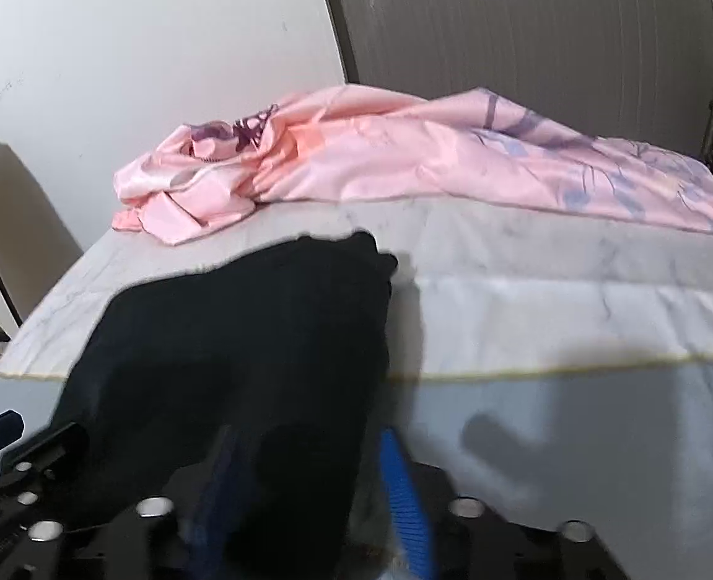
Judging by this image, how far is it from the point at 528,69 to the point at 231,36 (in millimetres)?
503

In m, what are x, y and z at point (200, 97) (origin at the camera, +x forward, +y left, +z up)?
(0.602, 0.273, 0.366)

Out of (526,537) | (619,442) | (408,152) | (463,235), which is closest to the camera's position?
(526,537)

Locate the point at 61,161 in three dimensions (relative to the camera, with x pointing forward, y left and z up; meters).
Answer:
(0.675, 0.683, 0.339)

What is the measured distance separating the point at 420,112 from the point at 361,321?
0.34 m

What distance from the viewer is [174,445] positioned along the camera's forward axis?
14.7 centimetres

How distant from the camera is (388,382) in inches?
8.87

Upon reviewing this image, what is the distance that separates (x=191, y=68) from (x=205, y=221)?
362 mm

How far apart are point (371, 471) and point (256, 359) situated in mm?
81

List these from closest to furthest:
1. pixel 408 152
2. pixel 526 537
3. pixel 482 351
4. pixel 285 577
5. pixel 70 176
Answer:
pixel 526 537 → pixel 285 577 → pixel 482 351 → pixel 408 152 → pixel 70 176

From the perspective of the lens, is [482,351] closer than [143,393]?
No

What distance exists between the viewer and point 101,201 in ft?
2.47

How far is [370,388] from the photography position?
0.18 metres

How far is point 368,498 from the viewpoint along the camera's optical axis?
16.5cm

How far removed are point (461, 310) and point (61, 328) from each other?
0.42 m

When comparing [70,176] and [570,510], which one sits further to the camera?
[70,176]

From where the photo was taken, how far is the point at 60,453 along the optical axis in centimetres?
12.5

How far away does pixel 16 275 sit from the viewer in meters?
0.90

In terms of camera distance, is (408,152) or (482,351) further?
(408,152)

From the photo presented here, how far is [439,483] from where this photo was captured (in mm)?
83

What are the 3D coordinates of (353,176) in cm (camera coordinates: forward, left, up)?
(42.1, 0.2, 12.8)

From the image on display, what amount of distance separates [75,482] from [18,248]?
1.17m

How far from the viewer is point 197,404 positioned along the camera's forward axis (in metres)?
0.16
